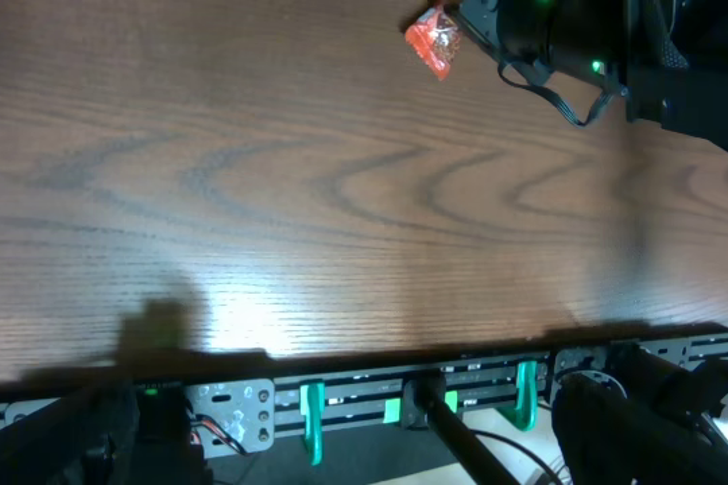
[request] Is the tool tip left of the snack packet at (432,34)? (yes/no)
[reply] yes
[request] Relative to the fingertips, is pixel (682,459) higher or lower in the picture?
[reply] lower
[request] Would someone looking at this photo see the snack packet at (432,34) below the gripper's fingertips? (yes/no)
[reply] no
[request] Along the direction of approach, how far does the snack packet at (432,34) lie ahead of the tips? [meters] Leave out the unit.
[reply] 0.356
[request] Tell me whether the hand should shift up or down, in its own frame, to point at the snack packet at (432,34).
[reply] up
